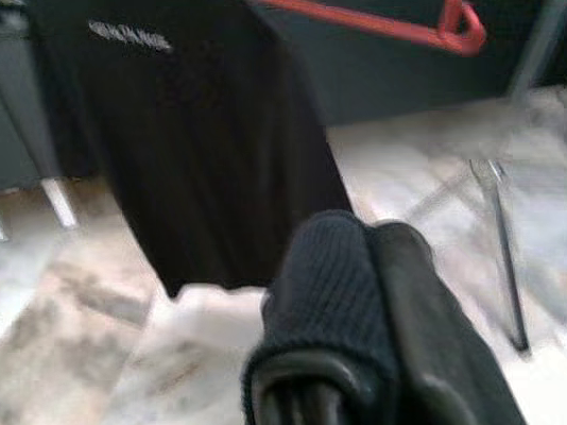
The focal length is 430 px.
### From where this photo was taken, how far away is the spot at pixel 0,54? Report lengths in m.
0.843 m.

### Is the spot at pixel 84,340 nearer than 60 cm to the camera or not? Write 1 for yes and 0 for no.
0

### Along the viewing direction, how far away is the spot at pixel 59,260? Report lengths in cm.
Roughly 110.7 cm from the viewpoint.

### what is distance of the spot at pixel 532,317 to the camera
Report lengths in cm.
90.0 cm, roughly.

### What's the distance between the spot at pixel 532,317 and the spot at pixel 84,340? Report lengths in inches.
Roughly 37.3 in in a straight line.

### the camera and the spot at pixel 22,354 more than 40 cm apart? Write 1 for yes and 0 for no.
1

